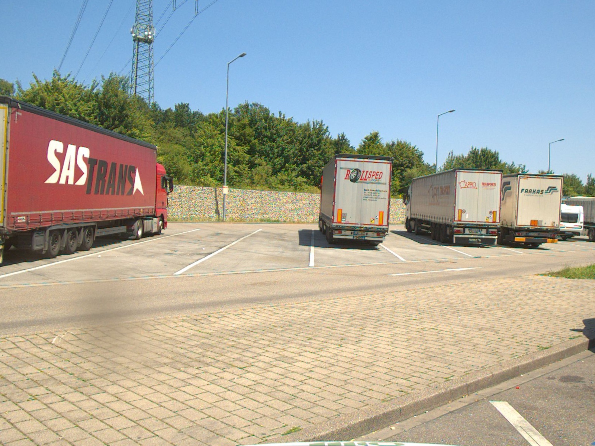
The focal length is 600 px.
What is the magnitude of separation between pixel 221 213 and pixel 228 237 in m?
18.8

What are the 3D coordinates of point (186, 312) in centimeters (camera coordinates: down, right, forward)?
(130, -168, 920)

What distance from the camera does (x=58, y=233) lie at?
58.9 ft

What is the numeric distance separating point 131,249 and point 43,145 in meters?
5.88

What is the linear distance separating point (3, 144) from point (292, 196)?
4033 centimetres

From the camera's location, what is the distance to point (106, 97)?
44.3m

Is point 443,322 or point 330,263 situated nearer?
point 443,322

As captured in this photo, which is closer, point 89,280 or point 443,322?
point 443,322

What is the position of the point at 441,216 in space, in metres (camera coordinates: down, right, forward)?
(-0.36, 8.41, 34.73)

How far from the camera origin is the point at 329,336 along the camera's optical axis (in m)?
7.08

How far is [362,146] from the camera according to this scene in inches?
2808

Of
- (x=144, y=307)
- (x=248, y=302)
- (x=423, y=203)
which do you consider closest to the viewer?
(x=144, y=307)

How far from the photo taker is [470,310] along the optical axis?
9278 millimetres

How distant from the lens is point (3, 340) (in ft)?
20.8

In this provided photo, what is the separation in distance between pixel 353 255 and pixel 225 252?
4.93 meters

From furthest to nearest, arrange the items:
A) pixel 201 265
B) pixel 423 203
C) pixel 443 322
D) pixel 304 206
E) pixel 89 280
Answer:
pixel 304 206, pixel 423 203, pixel 201 265, pixel 89 280, pixel 443 322

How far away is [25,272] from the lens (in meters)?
14.8

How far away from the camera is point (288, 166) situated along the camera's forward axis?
57521 millimetres

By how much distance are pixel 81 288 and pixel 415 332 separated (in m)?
7.72

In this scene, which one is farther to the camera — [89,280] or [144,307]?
[89,280]

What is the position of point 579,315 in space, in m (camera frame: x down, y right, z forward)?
(1.35, 4.34, 9.05)

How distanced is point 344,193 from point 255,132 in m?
32.7

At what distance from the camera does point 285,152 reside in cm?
5741
